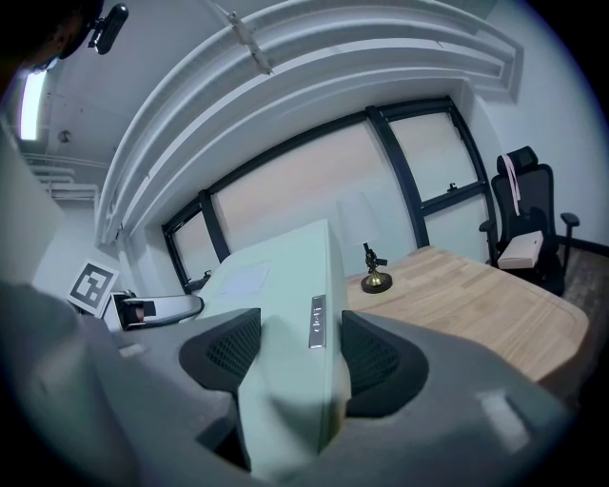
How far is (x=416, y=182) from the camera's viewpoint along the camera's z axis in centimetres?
85.5

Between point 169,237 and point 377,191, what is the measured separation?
2.31 metres

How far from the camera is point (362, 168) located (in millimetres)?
952

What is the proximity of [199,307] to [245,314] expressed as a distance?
0.391 feet

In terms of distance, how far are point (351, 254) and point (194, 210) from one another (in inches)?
61.24

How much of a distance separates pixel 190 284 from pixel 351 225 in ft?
6.33

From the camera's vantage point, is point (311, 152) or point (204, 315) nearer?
point (204, 315)

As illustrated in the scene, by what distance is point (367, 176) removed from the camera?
953 millimetres

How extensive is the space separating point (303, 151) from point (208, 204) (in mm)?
991

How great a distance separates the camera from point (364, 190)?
0.97 meters

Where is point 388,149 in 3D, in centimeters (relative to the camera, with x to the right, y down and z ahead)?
(60.6, -65.4, 83.1)

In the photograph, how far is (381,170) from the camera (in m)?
0.92

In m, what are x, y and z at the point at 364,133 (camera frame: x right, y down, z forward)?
(0.473, -0.830, 0.901)

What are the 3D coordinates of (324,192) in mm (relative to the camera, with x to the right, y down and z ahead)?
(156, -369, 1038)

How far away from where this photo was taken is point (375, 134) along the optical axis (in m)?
0.88

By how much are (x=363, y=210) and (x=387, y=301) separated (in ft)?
1.02

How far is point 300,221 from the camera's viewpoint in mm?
1108

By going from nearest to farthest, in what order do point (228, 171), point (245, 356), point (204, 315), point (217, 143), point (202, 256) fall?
point (245, 356) → point (204, 315) → point (217, 143) → point (228, 171) → point (202, 256)

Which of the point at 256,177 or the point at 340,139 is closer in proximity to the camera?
the point at 340,139

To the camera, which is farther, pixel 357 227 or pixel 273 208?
pixel 273 208

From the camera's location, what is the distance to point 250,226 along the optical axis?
3.967 ft

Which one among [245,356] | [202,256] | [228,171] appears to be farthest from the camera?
[202,256]

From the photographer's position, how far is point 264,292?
121 mm
